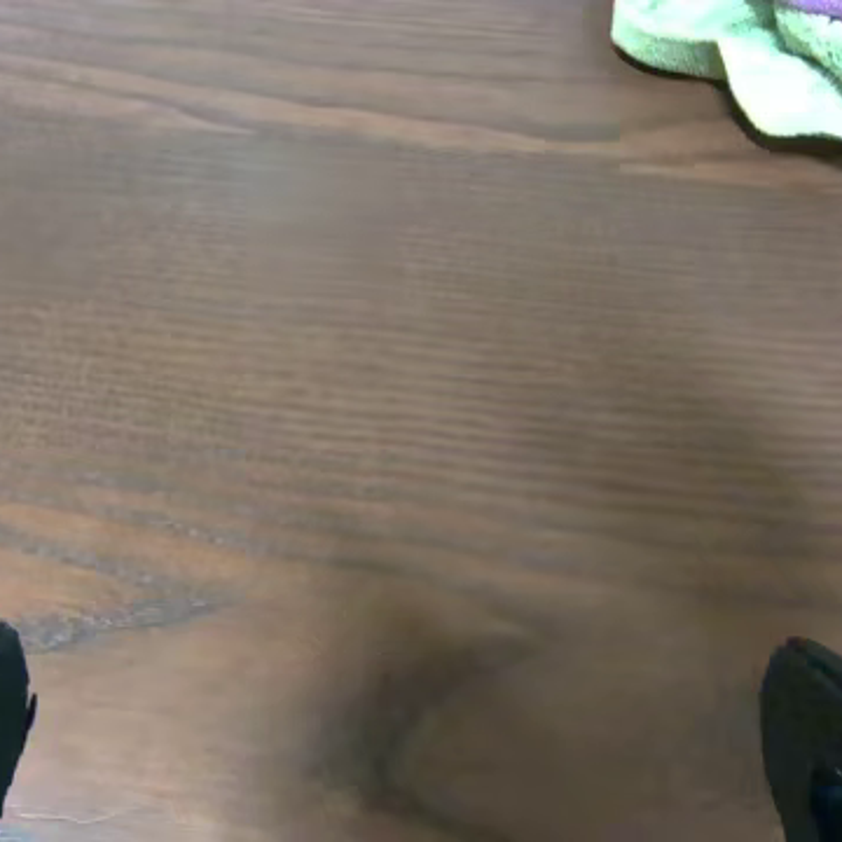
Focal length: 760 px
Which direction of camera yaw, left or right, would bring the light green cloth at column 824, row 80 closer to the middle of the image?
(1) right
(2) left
(1) right
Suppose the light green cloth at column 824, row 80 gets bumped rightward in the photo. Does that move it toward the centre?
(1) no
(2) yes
(1) no
